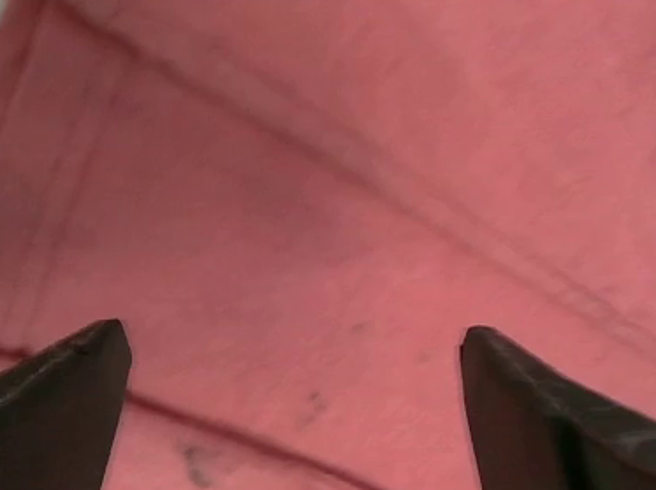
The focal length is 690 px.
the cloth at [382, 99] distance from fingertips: 68mm.
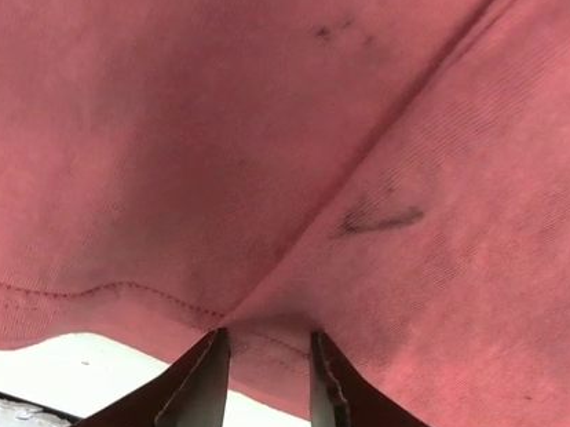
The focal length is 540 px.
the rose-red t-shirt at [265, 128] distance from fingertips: 63mm.
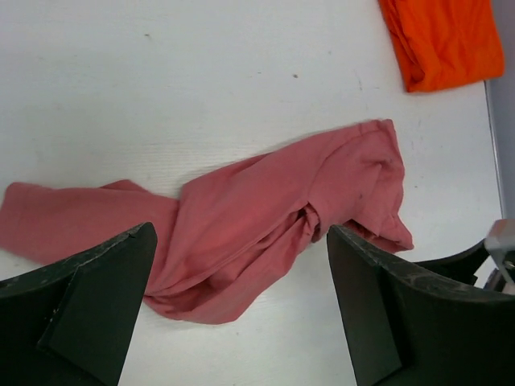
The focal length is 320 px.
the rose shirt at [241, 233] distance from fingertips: 214mm.
